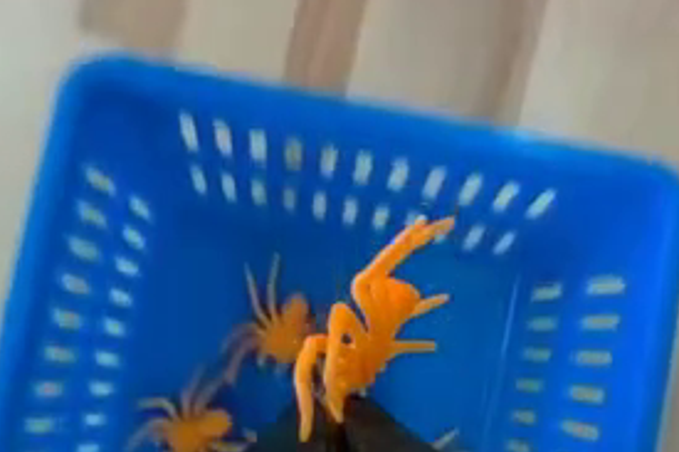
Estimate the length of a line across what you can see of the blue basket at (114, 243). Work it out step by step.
Actual size: about 11.7 cm
Edge pixels: (4, 317), (657, 438)
Apparent size = sqrt((657 - 4)^2 + (438 - 317)^2) = 664 px
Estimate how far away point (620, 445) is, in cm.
13.8
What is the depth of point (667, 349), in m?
0.138
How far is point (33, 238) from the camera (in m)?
0.145
